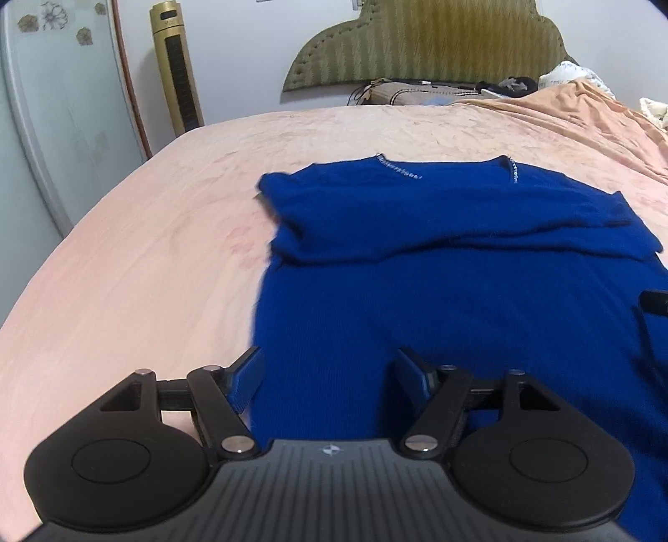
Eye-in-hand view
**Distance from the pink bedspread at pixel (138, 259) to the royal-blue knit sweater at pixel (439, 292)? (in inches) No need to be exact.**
11 inches

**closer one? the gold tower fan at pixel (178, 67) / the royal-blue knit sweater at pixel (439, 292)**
the royal-blue knit sweater

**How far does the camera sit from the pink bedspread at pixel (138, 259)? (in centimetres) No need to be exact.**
27 centimetres

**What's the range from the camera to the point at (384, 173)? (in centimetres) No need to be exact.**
35 centimetres

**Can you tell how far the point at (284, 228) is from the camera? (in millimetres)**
271 millimetres

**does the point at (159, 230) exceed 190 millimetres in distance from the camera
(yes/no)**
yes

